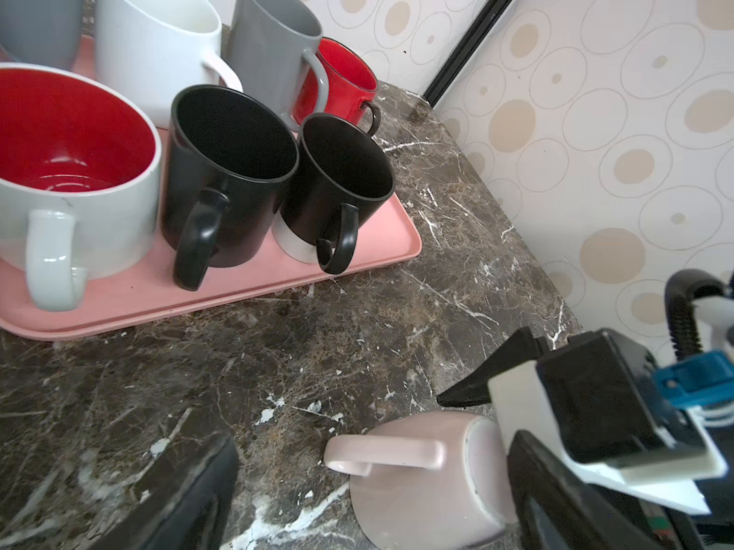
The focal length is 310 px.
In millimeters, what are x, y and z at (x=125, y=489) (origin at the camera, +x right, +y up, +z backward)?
(-129, -108, -167)

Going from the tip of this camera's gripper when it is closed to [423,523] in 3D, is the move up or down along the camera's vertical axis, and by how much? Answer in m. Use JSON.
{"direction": "down", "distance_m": 0.084}

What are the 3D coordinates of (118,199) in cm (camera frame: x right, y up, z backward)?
(-12.8, 3.6, -16.0)

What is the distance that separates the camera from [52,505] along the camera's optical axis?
0.496 feet

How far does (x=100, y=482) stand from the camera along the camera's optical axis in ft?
0.535

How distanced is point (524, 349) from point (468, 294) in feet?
0.870

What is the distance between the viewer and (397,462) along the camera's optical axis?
181 millimetres

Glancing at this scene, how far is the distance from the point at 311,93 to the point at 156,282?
253 mm

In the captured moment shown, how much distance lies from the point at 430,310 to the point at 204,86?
0.969 feet

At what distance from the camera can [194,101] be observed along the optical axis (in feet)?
0.658

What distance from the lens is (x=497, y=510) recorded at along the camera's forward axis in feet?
0.520

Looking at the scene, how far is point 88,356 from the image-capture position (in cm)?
18.5

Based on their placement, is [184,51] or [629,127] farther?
[629,127]

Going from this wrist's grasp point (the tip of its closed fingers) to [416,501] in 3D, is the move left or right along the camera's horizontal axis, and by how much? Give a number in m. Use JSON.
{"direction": "right", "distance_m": 0.029}

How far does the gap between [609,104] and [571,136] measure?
0.236ft

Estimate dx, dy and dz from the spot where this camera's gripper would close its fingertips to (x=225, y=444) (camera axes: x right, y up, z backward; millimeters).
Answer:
(-41, 5, 5)

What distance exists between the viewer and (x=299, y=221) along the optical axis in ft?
0.854

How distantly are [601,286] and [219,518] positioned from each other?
74.5 cm

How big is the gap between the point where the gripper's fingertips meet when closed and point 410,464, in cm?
10.1

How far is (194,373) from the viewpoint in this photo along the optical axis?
8.26 inches

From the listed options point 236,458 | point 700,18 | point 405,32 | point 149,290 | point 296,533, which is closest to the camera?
point 236,458

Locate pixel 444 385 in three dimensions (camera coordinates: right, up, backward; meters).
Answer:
(0.082, -0.109, -0.325)

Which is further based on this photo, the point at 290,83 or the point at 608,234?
the point at 608,234

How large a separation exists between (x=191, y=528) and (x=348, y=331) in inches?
8.69

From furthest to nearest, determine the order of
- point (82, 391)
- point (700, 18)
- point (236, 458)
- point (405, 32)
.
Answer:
1. point (405, 32)
2. point (700, 18)
3. point (82, 391)
4. point (236, 458)

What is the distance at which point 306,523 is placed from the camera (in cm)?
20.2

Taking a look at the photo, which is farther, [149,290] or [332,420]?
[332,420]
